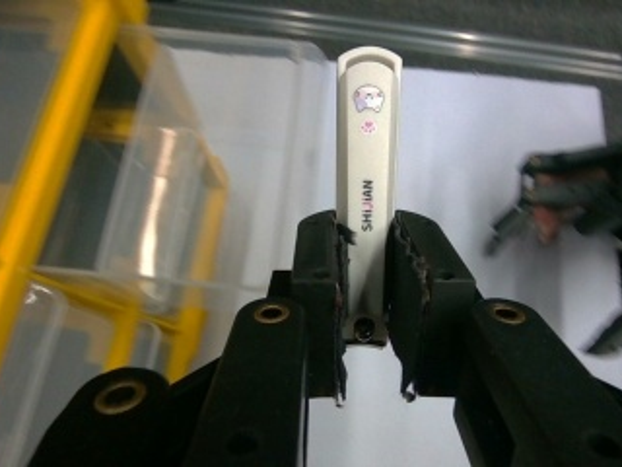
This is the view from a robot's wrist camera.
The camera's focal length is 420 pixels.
Please determine how far apart the spot at pixel [265, 96] and the slim white stick at [366, 166] are.
=> 15.9 centimetres
Tell me if the spot at pixel [265, 96] is nearer to the camera than 52 centimetres. Reply YES or NO.
=> YES
how far away is the slim white stick at [366, 166] from the camera in this shot
=> 8.9 centimetres
Give me the depth of the spot at pixel [368, 224].
=> 9.2 centimetres
Which is at a greater distance from the camera, the spot at pixel [39, 222] or the spot at pixel [218, 80]?
=> the spot at pixel [218, 80]
For this image, determine the depth of the spot at pixel [119, 362].
=> 22.8 centimetres
